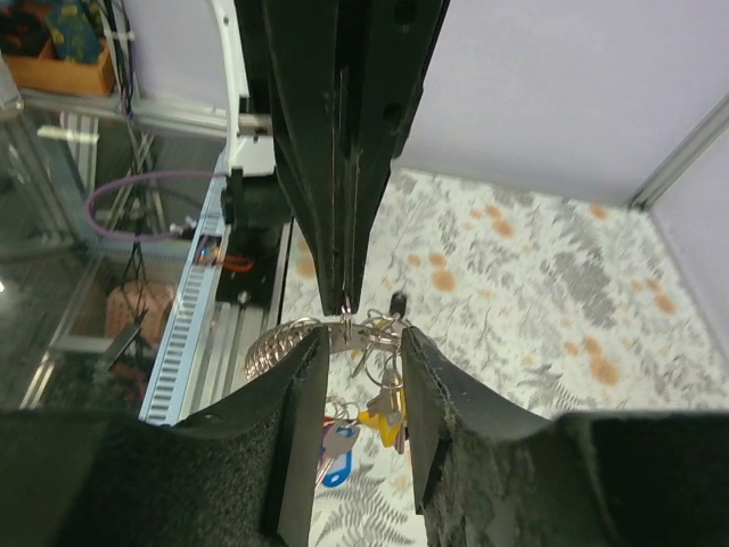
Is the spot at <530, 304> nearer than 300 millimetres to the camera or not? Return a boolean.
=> false
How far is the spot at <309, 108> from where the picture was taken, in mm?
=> 147
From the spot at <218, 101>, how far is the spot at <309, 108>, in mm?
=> 725
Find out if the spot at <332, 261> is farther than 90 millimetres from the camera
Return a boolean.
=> true
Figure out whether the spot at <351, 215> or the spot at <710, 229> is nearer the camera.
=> spot at <351, 215>
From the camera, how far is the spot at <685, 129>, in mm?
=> 816
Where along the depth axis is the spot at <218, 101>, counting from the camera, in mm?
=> 780
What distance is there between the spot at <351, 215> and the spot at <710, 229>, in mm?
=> 887
